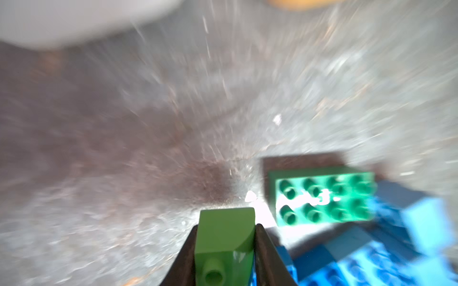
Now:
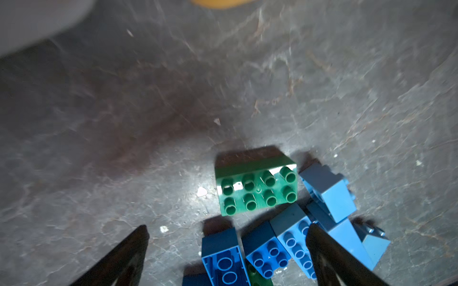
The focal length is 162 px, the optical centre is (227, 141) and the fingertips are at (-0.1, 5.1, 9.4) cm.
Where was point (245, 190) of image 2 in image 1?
[309, 197]
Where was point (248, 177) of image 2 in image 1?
[312, 182]
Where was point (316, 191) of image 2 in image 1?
[390, 211]
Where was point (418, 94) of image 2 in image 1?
out of view
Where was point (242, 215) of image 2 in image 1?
[296, 231]
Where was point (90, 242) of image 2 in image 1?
[123, 240]
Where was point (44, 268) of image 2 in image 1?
[70, 262]
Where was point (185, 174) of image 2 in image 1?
[235, 173]
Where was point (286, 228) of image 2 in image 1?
[348, 253]
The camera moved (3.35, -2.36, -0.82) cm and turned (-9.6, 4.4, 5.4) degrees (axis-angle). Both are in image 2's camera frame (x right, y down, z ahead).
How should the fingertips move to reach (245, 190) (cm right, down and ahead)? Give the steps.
Same point in image 1: (309, 197)
Lens distortion: small
With the camera's turn undone = (309, 197) rotated by (9.6, -4.4, -5.4) degrees = (294, 160)
Disparity in x = 294 − 245 = 49 px
Pixels from centre = 294 − 227 = 67 px
Depth = (focal length × move right − pixels from centre × move ahead) / disparity = (162 × 3.35 − 67 × (-0.82)) / 49 = (542.7 − (-54.94)) / 49 = 597.64 / 49 = 12.2 cm
Right of the camera ≈ 1.4 cm
Down from the camera ≈ 3.5 cm
Offset = (right, down, depth) − fingertips = (1.4, 3.5, 12.2) − (-0.1, 5.1, 9.4) = (1.5, -1.6, 2.8) cm
Between the fingers? no
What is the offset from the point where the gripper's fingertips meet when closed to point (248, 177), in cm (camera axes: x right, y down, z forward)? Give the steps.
Same point in image 1: (312, 182)
Lens distortion: small
With the camera's turn undone = (312, 182) rotated by (9.6, -4.4, -5.4) degrees = (297, 146)
Disparity in x = 297 − 248 = 49 px
Pixels from centre = 297 − 227 = 70 px
Depth = (focal length × move right − pixels from centre × move ahead) / disparity = (162 × 3.35 − 70 × (-0.82)) / 49 = (542.7 − (-57.4)) / 49 = 600.1 / 49 = 12.2 cm
Right of the camera ≈ 1.6 cm
Down from the camera ≈ 2.5 cm
Offset = (right, down, depth) − fingertips = (1.6, 2.5, 12.2) − (-0.1, 5.1, 9.4) = (1.7, -2.6, 2.8) cm
Between the fingers? no
